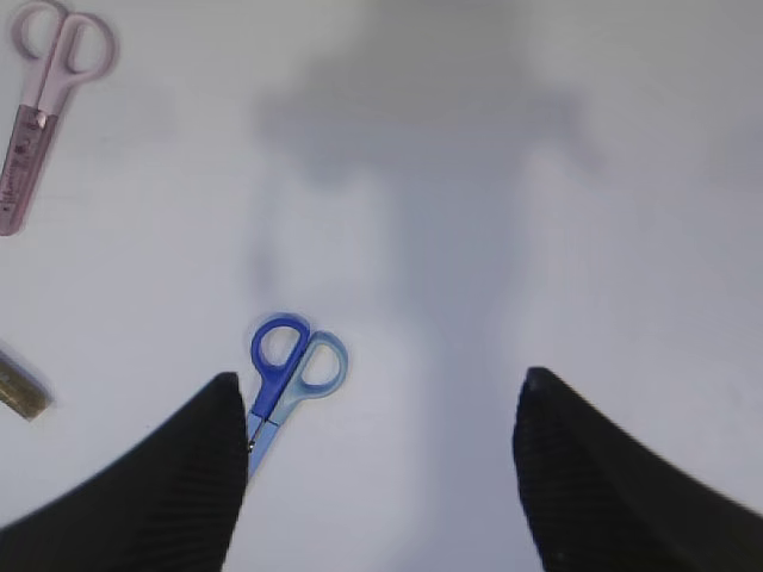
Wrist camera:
how far is the pink scissors at (x=42, y=109) in front of gripper along the direction its pointing
In centimeters, please. -> 21.7 cm.
Advance the TCP 30 cm along its approach direction: would it remain short of the blue scissors at (x=286, y=381)? -> No.
Which direction, up or down in its own view, must the hand go to point right at the pink scissors at (x=42, y=109)? -> Up.
Relative to the TCP, is the pink scissors at (x=42, y=109) off to the right? -> No.
Left of the end effector or right of it, where's the blue scissors at (x=286, y=381)? -> Left.
